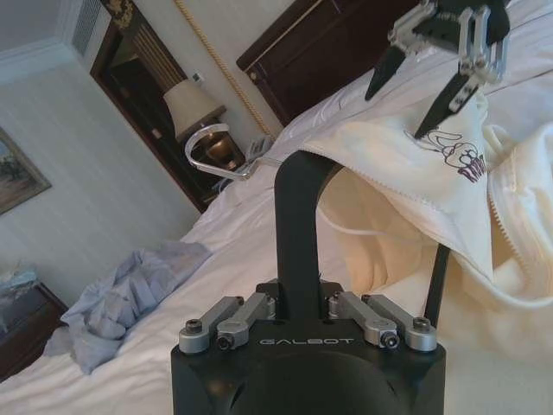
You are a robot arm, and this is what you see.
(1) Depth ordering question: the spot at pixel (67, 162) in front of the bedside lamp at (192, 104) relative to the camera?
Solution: nope
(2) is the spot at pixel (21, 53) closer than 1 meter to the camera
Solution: nope
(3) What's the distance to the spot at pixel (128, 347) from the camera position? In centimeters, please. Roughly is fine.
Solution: 68 centimeters or so.
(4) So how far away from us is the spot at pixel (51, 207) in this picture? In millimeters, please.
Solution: 2899 millimeters, roughly.
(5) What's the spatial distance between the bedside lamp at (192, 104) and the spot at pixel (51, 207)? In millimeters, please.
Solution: 1629 millimeters
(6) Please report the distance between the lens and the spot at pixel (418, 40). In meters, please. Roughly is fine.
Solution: 0.33 meters from the camera.
